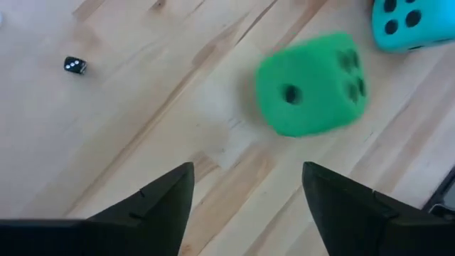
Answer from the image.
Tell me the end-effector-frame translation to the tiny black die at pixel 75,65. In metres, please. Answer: 0.152 metres to the left / 0.039 metres up / 0.120 metres forward
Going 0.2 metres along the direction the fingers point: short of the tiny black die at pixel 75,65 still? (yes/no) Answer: No
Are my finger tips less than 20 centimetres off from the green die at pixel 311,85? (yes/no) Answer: Yes
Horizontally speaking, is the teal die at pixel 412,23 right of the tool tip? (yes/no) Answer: Yes
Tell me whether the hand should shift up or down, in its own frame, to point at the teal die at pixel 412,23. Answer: Up
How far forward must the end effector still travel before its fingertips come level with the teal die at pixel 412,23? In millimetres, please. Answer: Roughly 176 millimetres
